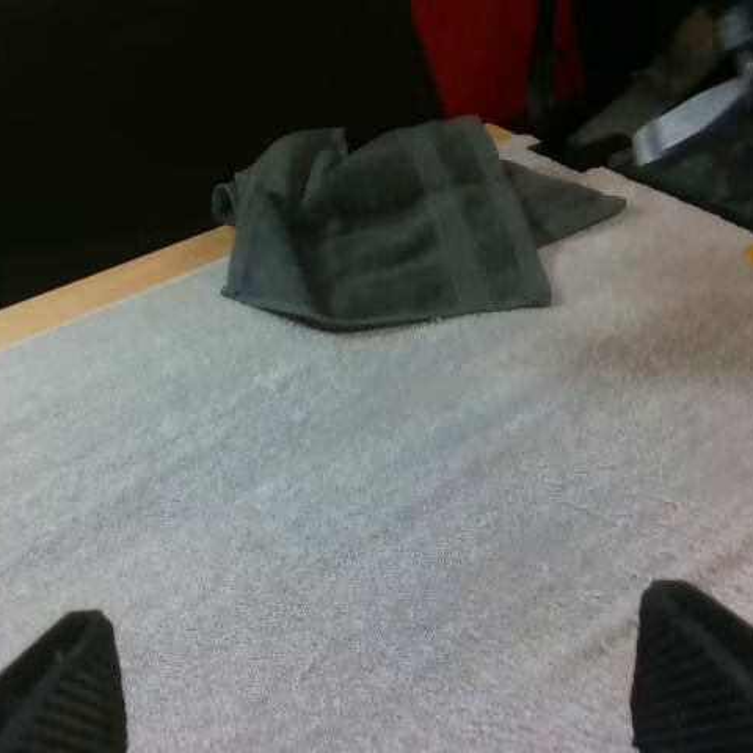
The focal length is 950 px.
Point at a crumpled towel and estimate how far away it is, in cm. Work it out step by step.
Pixel: (397, 228)
Edges: (234, 238), (623, 206)
Apparent size = sqrt((623 - 234)^2 + (238 - 206)^2) = 390 px
Real size: about 31.8 cm
Depth = focal length * real size / apparent size = 950 * 31.8 / 390 = 77.5 cm
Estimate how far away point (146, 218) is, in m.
0.80
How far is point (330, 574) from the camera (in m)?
0.50
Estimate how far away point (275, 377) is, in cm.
63.1
